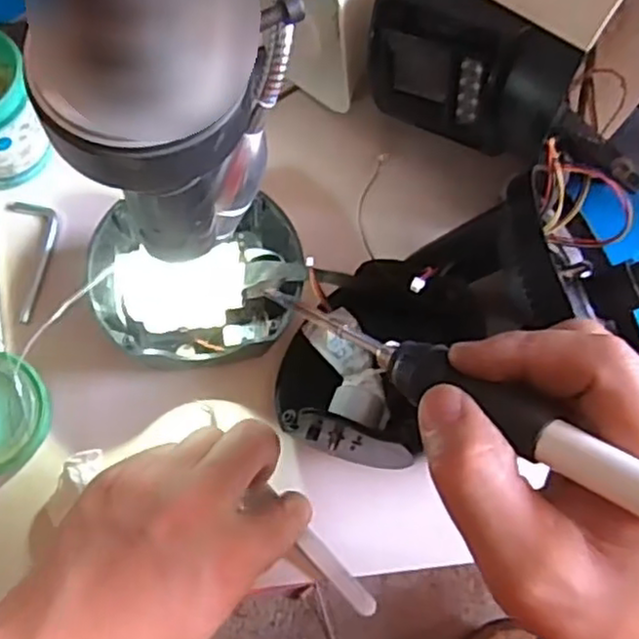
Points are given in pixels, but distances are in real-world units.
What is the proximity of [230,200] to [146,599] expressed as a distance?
6.21 inches

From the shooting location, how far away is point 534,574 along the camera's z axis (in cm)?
20.1

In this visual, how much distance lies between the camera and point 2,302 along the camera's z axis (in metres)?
0.376

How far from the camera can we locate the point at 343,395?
12.54 inches

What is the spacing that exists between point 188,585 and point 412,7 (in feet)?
0.907

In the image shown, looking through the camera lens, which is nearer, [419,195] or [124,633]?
[124,633]

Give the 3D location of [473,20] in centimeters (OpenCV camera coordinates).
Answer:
(6.9, -13.5, 33.1)

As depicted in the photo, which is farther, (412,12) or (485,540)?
(412,12)

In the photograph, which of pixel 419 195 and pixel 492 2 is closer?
pixel 492 2

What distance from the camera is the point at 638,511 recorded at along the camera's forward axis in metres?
0.195

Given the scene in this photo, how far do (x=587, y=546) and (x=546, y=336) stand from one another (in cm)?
6.2

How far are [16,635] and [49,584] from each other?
0.068 ft

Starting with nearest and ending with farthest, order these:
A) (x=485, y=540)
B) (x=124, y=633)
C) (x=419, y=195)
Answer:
(x=485, y=540), (x=124, y=633), (x=419, y=195)

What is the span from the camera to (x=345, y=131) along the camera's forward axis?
1.420ft

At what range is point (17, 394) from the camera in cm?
34.8

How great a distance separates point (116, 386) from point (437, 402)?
0.686ft

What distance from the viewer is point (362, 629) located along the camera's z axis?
0.746m

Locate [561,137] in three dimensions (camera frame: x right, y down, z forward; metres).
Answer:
(0.116, -0.087, 0.351)

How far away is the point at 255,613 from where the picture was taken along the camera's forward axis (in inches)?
29.53

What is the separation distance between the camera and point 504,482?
0.203 metres

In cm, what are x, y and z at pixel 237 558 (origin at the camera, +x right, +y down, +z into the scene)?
(-3.2, 9.3, 26.2)

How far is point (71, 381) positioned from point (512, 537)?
253 millimetres

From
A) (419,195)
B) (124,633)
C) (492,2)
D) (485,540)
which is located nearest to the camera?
(485,540)
